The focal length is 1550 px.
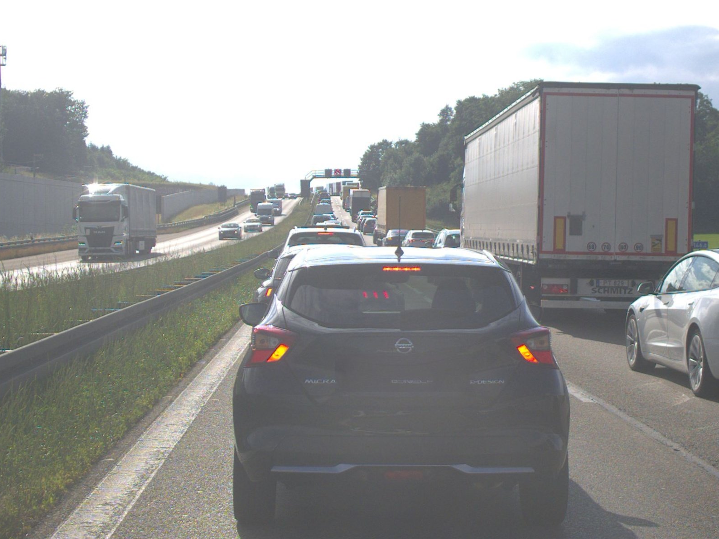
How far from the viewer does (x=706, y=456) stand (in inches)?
434

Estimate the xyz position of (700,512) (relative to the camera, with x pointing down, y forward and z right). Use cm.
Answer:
(137, 879, 193)

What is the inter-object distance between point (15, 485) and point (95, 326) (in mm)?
5595

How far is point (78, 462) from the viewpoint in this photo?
9.85 metres

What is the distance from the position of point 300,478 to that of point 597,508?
219 cm

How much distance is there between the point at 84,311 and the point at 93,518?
631 centimetres

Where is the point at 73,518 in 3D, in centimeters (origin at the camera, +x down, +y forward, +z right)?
(135, 848, -157)

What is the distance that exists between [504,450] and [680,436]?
16.5 ft

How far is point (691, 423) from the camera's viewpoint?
42.5 feet

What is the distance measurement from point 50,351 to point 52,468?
206cm

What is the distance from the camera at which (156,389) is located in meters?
14.2

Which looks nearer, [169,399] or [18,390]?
[18,390]

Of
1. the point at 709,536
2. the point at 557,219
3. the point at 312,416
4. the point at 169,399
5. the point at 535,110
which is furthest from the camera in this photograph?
the point at 535,110

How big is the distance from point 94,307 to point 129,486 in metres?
6.91

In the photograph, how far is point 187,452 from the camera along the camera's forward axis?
429 inches

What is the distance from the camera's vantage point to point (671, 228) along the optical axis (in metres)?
25.1

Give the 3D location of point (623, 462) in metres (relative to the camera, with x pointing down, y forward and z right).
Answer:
(1.32, 10.72, 1.82)

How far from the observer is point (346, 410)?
23.9 ft

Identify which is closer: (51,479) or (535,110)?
(51,479)

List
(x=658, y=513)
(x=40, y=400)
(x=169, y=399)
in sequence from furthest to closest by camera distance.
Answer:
(x=169, y=399) > (x=40, y=400) > (x=658, y=513)

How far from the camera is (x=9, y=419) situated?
876 cm

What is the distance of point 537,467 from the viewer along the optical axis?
7.36m
